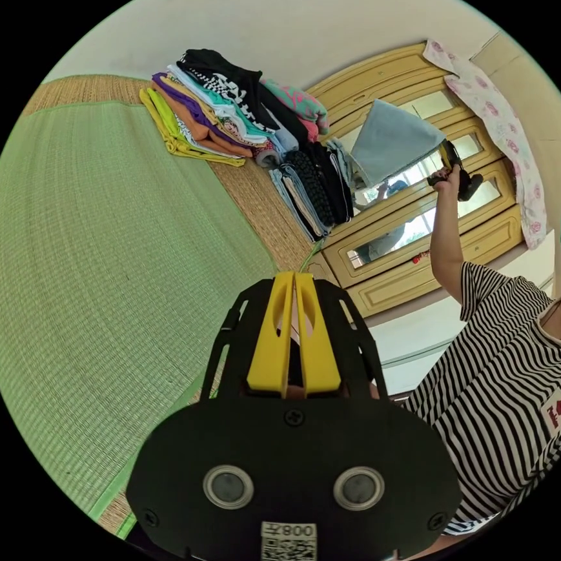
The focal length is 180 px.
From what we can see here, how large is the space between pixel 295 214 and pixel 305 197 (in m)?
0.10

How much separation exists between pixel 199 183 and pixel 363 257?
1.28 m

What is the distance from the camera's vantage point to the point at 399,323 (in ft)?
4.36

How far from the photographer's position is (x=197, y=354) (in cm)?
27.3

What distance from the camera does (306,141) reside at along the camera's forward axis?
0.77 m

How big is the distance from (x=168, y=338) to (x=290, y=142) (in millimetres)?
943

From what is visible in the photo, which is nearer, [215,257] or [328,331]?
[328,331]

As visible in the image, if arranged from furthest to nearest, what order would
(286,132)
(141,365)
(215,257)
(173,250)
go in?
(286,132) → (215,257) → (173,250) → (141,365)

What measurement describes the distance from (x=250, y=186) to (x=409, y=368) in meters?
2.01

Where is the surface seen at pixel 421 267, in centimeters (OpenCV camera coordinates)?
(111.3, -10.4, 116.1)

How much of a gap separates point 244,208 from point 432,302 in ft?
5.08

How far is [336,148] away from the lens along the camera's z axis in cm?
73.4

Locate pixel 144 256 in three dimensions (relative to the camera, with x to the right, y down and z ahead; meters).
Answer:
(-0.239, -0.041, 0.267)

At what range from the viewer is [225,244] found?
17.15 inches

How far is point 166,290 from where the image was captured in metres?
0.28

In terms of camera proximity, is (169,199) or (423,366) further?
(423,366)

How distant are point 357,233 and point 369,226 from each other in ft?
0.36

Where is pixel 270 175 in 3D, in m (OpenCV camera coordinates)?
(-0.058, -0.542, 0.855)

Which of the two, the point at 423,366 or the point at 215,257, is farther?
the point at 423,366

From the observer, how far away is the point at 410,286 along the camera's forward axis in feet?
4.10

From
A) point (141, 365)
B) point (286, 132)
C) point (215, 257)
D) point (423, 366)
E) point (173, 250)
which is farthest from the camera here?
point (423, 366)

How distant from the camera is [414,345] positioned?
1.33 metres

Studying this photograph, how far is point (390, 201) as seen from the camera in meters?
1.10
